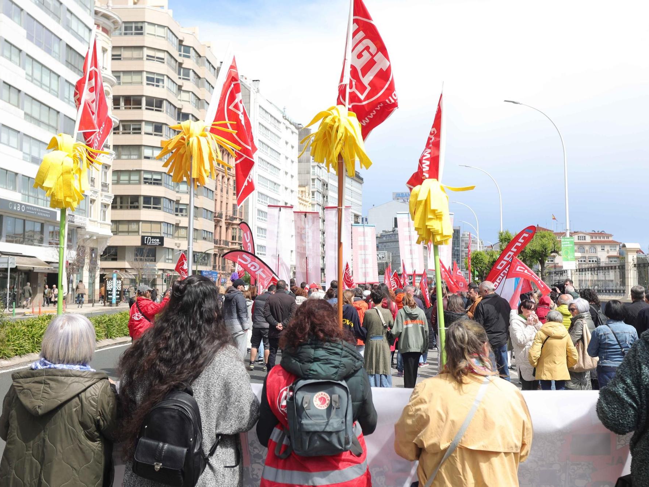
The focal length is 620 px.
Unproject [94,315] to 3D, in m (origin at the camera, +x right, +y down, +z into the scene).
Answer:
(-10.12, 3.14, 27.34)

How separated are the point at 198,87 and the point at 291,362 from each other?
78078 mm

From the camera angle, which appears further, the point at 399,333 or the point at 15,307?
the point at 15,307

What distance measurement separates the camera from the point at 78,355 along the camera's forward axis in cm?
318

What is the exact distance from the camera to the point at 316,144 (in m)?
5.68

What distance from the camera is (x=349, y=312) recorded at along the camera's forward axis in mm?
9905

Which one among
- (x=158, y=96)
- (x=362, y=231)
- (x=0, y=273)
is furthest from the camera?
(x=158, y=96)

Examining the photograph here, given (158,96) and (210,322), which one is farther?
(158,96)

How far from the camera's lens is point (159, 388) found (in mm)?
3001

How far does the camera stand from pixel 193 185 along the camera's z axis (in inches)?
260

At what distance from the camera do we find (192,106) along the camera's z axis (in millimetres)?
74874

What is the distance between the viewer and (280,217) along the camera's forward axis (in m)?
20.9

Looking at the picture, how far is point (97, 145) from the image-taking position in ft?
28.5

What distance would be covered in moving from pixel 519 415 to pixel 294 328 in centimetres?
120

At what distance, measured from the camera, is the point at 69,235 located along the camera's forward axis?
46824 mm

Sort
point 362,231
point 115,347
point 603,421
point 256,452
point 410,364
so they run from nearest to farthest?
1. point 603,421
2. point 256,452
3. point 410,364
4. point 115,347
5. point 362,231

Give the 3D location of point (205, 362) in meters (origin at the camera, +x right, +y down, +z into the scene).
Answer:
(-0.60, 0.60, 3.13)

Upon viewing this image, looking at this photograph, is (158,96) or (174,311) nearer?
(174,311)

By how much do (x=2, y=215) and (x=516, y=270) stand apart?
3541 centimetres

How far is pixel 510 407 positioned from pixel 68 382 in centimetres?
219

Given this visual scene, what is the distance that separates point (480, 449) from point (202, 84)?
79.7 metres

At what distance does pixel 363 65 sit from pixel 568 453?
5027mm

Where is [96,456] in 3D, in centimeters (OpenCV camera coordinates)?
(-116, 108, 316)
